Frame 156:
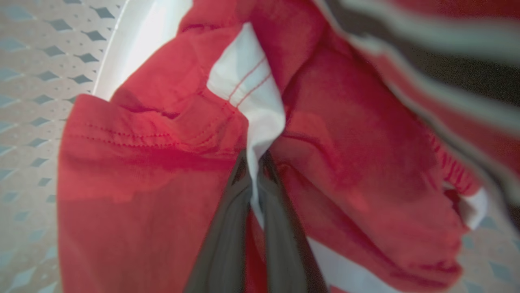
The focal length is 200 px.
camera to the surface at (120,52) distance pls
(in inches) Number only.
4.3
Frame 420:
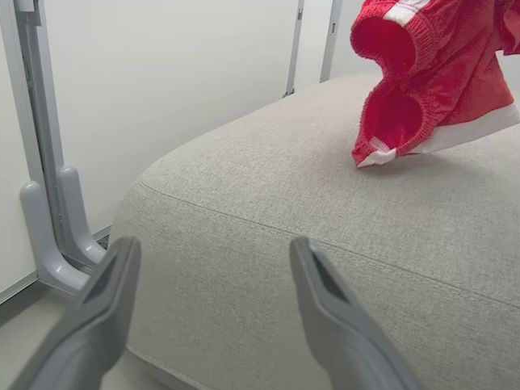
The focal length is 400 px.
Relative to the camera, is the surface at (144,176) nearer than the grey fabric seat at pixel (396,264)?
no
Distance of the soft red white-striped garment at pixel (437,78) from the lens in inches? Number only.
15.2
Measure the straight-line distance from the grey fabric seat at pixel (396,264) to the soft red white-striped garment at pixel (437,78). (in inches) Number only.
7.3
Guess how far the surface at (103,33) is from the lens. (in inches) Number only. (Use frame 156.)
3.8
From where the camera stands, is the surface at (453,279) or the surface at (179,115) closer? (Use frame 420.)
surface at (453,279)
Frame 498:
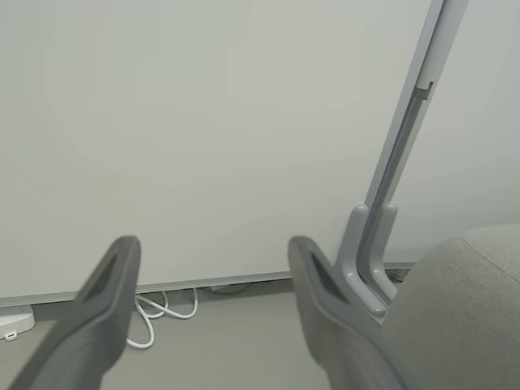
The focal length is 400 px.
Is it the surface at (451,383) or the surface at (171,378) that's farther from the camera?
surface at (171,378)
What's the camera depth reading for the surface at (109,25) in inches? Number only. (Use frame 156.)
3.8
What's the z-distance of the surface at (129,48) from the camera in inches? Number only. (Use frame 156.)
4.4
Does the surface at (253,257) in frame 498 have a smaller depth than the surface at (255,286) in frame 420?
no
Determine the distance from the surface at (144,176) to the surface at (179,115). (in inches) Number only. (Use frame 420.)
20.9
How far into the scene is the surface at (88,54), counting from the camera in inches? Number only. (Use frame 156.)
3.8
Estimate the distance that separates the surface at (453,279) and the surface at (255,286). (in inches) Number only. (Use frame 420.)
6.3
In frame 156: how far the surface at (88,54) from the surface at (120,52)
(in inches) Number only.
0.6
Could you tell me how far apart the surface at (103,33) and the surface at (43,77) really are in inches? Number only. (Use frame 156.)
1.4
